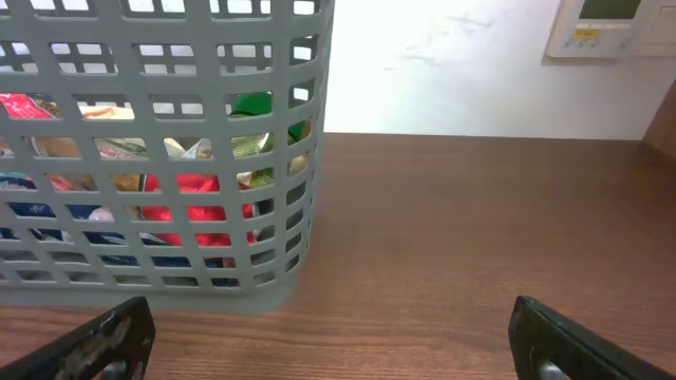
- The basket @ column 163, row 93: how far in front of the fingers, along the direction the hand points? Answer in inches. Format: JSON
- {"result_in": 4}
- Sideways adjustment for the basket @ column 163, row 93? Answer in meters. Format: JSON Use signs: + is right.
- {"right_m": -0.08}
